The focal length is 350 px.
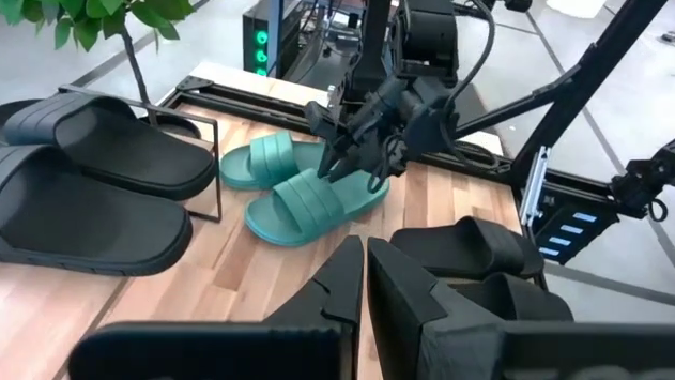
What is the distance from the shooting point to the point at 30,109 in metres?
0.34

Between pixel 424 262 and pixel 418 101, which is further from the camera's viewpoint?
pixel 424 262

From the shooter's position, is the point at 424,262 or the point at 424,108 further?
the point at 424,262

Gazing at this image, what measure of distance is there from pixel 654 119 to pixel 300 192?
11.792 ft

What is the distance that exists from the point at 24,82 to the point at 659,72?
18.361 ft

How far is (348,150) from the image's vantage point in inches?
20.14

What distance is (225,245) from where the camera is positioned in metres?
0.53

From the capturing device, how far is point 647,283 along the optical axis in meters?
1.75

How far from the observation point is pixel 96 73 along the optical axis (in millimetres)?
2237

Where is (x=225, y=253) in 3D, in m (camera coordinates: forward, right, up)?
(0.519, -0.169, -0.095)

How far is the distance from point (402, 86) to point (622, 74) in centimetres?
427.5

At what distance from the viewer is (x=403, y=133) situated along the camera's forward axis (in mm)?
448

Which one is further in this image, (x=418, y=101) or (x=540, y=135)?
(x=540, y=135)

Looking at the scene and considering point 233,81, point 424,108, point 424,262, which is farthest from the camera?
point 233,81

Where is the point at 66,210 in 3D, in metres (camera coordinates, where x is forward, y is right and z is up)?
(0.318, -0.251, -0.019)

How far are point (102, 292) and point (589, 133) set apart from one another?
9.903ft

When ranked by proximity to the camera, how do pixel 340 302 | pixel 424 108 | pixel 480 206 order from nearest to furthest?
pixel 340 302, pixel 424 108, pixel 480 206

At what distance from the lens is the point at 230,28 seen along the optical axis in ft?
9.82

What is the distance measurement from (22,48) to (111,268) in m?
2.87

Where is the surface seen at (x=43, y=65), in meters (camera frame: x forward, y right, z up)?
(2.158, -1.842, 0.777)

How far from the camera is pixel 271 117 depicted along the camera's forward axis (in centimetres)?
74.7

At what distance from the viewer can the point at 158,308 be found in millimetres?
446

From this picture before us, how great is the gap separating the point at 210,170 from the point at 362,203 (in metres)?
0.28
